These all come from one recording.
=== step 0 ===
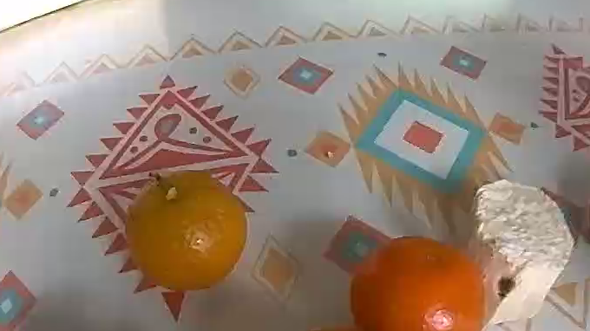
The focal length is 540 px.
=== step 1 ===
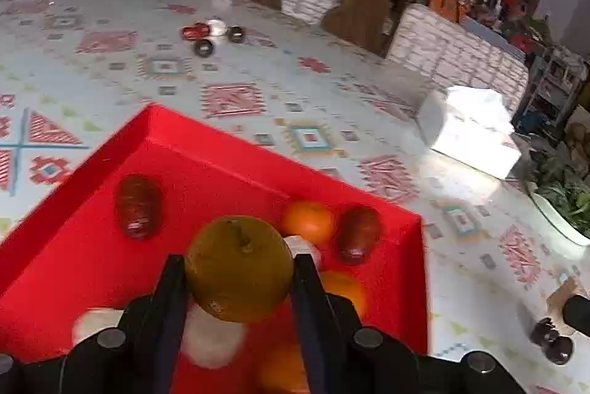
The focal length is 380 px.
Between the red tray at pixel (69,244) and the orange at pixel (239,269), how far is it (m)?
Measured in 3D, the distance from the orange at pixel (239,269) to the red tray at pixel (69,244) is 0.152 meters.

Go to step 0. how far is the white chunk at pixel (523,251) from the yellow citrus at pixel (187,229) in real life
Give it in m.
distance from the yellow citrus at pixel (187,229) to the white chunk at pixel (523,251) is roughly 0.088 meters

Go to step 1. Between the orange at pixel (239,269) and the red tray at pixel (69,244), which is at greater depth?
Of the orange at pixel (239,269) and the red tray at pixel (69,244), the camera is farther from the red tray.

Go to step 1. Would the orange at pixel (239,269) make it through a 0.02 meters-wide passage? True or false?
false

